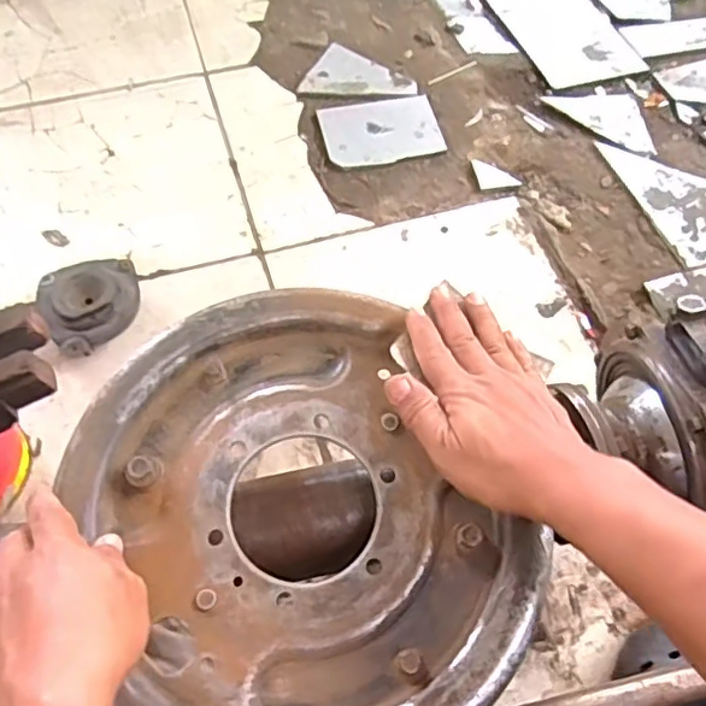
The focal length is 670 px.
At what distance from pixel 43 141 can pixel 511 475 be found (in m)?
0.92

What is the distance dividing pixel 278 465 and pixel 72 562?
480mm

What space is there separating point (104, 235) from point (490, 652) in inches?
30.69

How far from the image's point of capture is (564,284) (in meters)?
0.94

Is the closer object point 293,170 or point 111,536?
point 111,536

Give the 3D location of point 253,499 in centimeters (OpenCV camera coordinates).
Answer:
(-6.7, 9.9, 45.3)

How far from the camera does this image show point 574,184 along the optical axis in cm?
102.6

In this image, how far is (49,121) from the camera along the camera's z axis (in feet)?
3.36

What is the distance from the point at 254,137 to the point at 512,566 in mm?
825

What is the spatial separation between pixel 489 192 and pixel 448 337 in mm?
643

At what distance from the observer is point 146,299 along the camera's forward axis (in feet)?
2.95

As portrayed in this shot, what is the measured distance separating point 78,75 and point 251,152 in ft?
1.05

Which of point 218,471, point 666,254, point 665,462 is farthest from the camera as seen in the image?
point 666,254

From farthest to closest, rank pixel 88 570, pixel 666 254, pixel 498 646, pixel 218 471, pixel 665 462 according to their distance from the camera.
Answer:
1. pixel 666 254
2. pixel 665 462
3. pixel 218 471
4. pixel 498 646
5. pixel 88 570

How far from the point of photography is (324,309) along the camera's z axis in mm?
467

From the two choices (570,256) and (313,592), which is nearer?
(313,592)

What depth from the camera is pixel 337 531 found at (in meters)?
0.45

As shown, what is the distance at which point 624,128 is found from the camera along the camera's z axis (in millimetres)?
1077

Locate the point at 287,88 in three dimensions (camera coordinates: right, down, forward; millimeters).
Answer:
(-107, -430, 1091)

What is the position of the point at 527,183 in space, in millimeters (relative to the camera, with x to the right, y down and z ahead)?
(268, -261, 1034)

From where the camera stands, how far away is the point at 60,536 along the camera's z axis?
0.36m

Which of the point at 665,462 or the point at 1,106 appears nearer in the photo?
the point at 665,462

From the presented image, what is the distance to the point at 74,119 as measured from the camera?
40.47 inches
